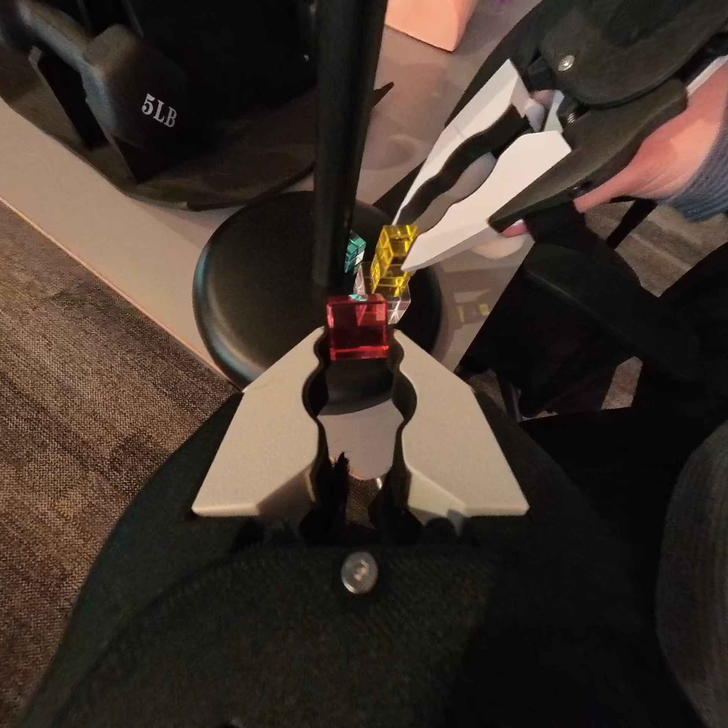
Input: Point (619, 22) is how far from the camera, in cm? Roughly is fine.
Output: ~12 cm
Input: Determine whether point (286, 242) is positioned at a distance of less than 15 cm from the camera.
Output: No
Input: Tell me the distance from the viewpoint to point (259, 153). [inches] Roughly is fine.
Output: ~14 in
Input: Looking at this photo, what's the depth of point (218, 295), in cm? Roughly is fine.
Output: ~26 cm
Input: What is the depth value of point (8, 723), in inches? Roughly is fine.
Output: ~25 in
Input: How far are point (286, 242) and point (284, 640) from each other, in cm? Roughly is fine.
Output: ~30 cm
